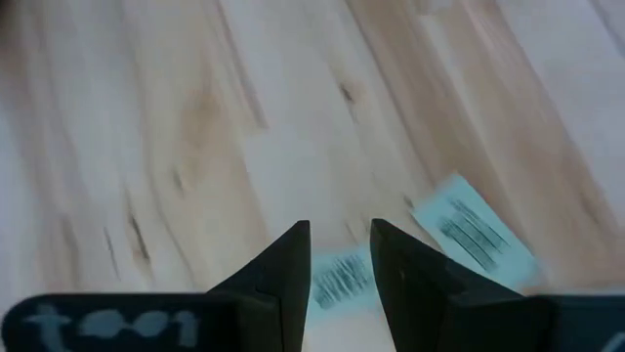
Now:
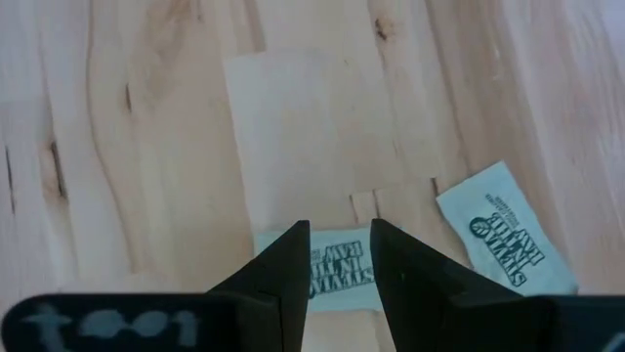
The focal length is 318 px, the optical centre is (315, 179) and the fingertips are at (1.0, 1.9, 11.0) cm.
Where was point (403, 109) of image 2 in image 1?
[374, 149]
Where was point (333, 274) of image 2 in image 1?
[340, 285]
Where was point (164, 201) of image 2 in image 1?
[214, 250]
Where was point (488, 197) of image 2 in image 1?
[453, 203]
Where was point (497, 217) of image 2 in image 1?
[465, 221]
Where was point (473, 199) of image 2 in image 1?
[442, 209]
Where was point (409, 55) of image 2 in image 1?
[372, 107]
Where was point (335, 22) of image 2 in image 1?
[313, 96]
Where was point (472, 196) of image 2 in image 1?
[440, 206]
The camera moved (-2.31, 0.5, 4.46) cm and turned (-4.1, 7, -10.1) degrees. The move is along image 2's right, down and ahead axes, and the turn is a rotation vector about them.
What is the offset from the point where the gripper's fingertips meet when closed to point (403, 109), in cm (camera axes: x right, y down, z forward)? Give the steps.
Same point in image 1: (374, 149)
Lens distortion: small
With the camera's turn undone = (374, 149) rotated by (4.1, -7, 10.1) degrees = (341, 134)
Disparity in x = 341 - 403 = -62 px
Pixels from centre = 341 - 315 = 26 px
Depth = (focal length * move right - pixels from centre * move ahead) / disparity = (318 * (-2.31) - 26 * 4.46) / (-62) = (-734.58 - 115.96) / (-62) = -850.54 / (-62) = 13.7 cm
Right of the camera = (x - centre x) * depth / focal length = (403 - 315) * 13.7 / 318 = 3.8 cm
Down from the camera = (y - centre y) * depth / focal length = (109 - 179) * 13.7 / 318 = -3.0 cm
Offset = (right, down, depth) - fingertips = (3.8, -3.0, 13.7) - (1.0, 1.9, 11.0) = (2.8, -4.9, 2.7) cm
Is that point where the fingertips would close? no
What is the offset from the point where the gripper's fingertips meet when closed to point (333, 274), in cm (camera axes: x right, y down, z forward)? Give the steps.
Same point in image 1: (340, 285)
Lens distortion: small
With the camera's turn undone = (340, 285) rotated by (4.1, -7, 10.1) degrees = (285, 260)
Disparity in x = 285 - 333 = -48 px
Pixels from centre = 285 - 315 = -30 px
Depth = (focal length * move right - pixels from centre * move ahead) / disparity = (318 * (-2.31) - (-30) * 4.46) / (-48) = (-734.58 - (-133.8)) / (-48) = -600.78 / (-48) = 12.5 cm
Right of the camera = (x - centre x) * depth / focal length = (333 - 315) * 12.5 / 318 = 0.7 cm
Down from the camera = (y - centre y) * depth / focal length = (274 - 179) * 12.5 / 318 = 3.7 cm
Offset = (right, down, depth) - fingertips = (0.7, 3.7, 12.5) - (1.0, 1.9, 11.0) = (-0.3, 1.8, 1.5) cm
Is that point where the fingertips would close? no
